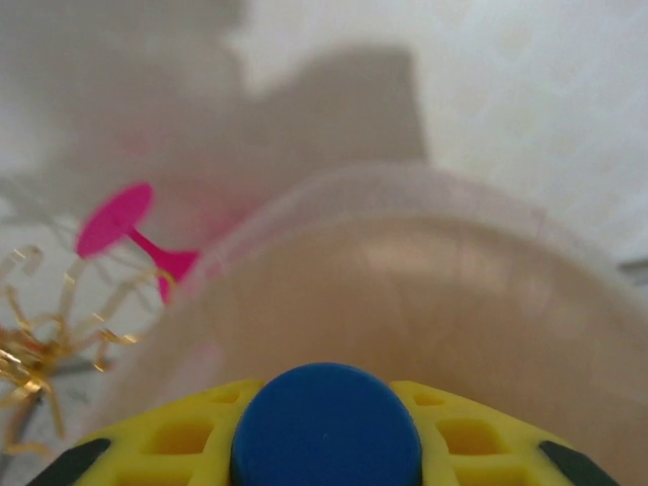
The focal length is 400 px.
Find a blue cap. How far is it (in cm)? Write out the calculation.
Pixel: (325, 425)
Opposite edges: (238, 424), (413, 424)
Span in the image = 413 - 238 = 175 px
Actual span: about 2.9 cm
Distance = focal length * actual span / span in the image = 400 * 2.9 / 175 = 6.6 cm
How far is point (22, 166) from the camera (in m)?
0.347
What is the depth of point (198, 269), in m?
0.231
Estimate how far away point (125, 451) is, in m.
0.062
